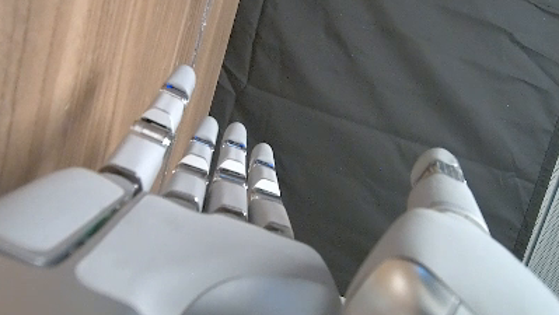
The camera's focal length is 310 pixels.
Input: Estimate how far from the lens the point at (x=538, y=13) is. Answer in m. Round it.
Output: 0.73 m
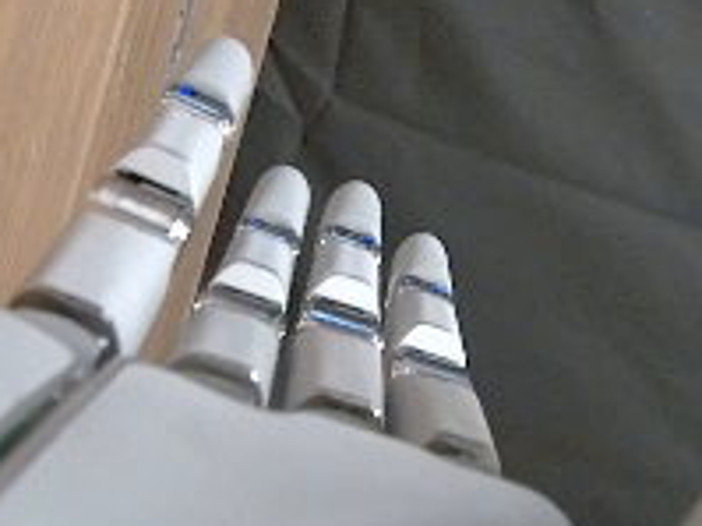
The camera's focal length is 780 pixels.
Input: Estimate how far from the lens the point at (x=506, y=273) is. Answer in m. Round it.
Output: 0.68 m
